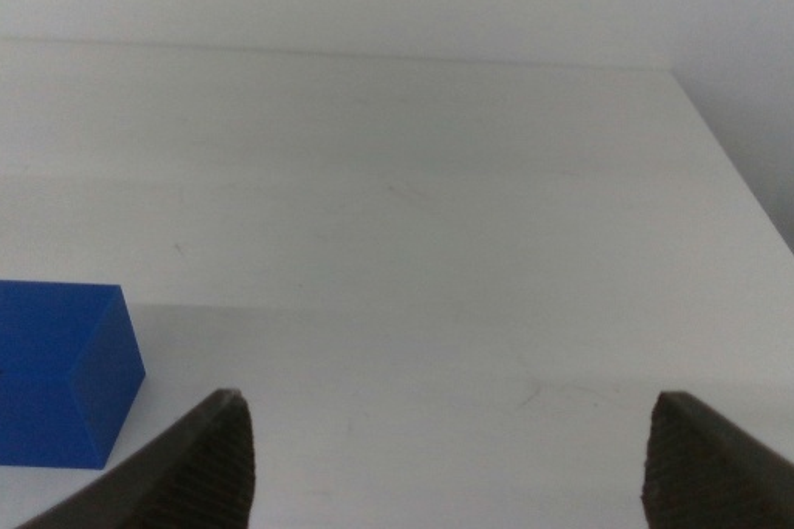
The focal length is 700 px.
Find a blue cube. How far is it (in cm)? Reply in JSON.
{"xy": [33, 373], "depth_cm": 24.0}
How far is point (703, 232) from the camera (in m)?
0.418
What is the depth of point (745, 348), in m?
0.338
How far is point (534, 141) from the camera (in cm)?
50.7
